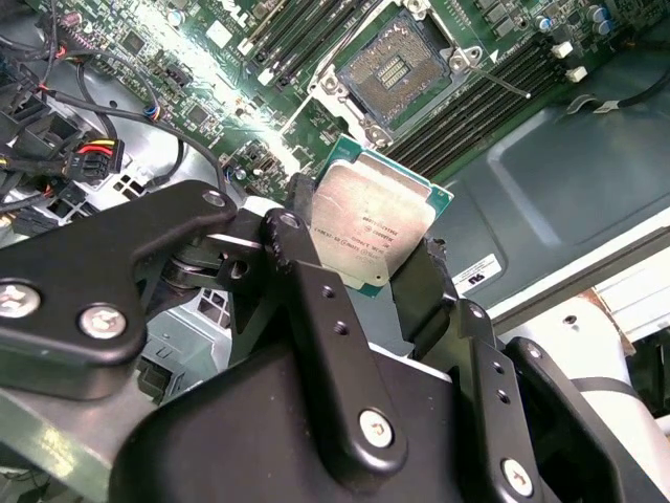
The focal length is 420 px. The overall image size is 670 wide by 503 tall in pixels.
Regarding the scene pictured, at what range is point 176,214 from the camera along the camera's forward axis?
0.093 m

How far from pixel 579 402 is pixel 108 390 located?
0.103 m

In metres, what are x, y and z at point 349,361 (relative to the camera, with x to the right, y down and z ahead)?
(0.003, 0.019, 0.072)

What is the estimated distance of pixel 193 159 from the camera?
13.08 inches

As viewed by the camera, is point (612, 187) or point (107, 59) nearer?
point (612, 187)

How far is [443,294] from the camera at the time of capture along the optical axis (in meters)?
0.128

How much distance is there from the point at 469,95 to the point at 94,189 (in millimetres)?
275

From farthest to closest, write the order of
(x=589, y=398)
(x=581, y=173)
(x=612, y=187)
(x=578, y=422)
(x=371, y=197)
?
1. (x=589, y=398)
2. (x=581, y=173)
3. (x=612, y=187)
4. (x=371, y=197)
5. (x=578, y=422)

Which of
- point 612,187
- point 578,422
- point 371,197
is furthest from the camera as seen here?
point 612,187

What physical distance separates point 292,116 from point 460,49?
121 millimetres

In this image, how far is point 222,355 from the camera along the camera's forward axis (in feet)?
1.072

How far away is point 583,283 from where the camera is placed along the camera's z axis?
0.189 metres

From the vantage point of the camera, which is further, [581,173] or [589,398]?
[589,398]

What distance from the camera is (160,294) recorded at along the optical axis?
0.321 feet

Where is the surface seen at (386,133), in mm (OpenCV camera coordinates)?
(39, -84, 301)

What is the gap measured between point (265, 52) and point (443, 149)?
0.143m

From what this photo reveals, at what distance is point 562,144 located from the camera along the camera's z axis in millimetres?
260

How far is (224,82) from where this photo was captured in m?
0.285

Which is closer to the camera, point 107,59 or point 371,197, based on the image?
point 371,197

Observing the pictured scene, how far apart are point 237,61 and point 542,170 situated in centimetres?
21.1

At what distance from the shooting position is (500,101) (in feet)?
0.939

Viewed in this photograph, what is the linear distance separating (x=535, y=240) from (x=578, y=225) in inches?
0.86

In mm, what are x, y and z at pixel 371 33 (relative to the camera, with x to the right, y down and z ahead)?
(24, -138, 264)
